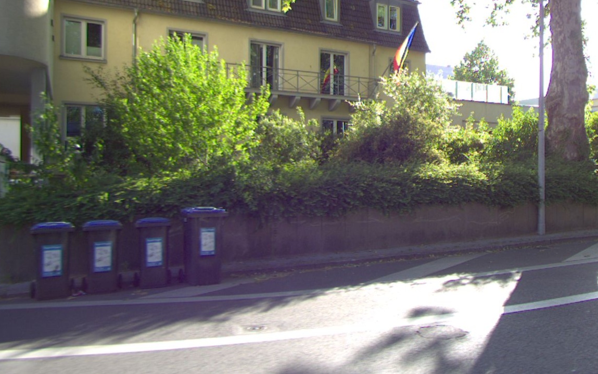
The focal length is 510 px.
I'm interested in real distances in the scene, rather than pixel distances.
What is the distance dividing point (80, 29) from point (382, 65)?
14070mm

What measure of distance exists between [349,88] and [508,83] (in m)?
26.5

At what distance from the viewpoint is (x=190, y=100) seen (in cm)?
893

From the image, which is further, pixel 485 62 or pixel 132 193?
pixel 485 62

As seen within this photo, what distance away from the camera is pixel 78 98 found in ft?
69.5

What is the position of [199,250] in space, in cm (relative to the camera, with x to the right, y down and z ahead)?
(-138, 85, 750)

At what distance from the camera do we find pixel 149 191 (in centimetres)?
861

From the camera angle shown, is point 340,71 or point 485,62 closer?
point 340,71

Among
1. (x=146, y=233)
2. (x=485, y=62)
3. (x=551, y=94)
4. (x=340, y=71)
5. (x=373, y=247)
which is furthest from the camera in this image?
(x=485, y=62)

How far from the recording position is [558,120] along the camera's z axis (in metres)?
14.2

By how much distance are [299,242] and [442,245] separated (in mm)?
2975

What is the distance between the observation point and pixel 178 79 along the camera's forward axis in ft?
32.0

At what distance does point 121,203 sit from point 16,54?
16.9 ft

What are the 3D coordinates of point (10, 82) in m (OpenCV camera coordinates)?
(-7.80, -2.76, 15.00)

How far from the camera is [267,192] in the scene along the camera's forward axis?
9.19m

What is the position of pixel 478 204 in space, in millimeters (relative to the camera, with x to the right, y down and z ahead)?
(4016, 393, 11118)

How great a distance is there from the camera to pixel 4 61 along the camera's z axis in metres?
12.1

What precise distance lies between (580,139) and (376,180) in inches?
310

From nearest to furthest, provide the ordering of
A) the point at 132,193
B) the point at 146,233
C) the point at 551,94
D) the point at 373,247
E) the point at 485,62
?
the point at 146,233, the point at 132,193, the point at 373,247, the point at 551,94, the point at 485,62

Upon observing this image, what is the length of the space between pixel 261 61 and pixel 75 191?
664 inches

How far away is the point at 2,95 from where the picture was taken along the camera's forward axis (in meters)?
16.8

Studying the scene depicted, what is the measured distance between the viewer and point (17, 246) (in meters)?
7.77

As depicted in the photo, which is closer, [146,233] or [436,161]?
[146,233]
